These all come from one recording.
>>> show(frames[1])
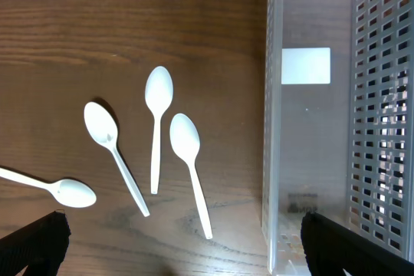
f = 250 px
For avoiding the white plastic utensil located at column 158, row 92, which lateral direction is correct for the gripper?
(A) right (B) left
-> (A)
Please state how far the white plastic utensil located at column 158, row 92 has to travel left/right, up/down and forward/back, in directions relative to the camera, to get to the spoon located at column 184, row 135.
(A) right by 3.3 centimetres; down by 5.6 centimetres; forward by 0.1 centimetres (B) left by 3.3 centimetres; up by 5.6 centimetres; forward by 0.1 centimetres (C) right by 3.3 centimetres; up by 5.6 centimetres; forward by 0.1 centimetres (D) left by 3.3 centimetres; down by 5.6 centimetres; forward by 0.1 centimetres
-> (A)
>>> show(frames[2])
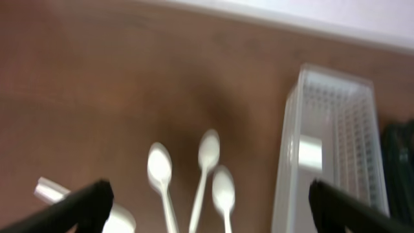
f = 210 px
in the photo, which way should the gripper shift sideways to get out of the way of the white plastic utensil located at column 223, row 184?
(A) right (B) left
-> (B)
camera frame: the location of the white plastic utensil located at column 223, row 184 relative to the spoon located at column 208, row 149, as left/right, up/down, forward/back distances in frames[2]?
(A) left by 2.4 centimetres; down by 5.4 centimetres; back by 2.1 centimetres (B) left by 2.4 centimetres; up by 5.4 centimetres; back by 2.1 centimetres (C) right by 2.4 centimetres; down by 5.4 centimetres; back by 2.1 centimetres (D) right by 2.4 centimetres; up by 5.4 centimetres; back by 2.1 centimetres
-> (C)
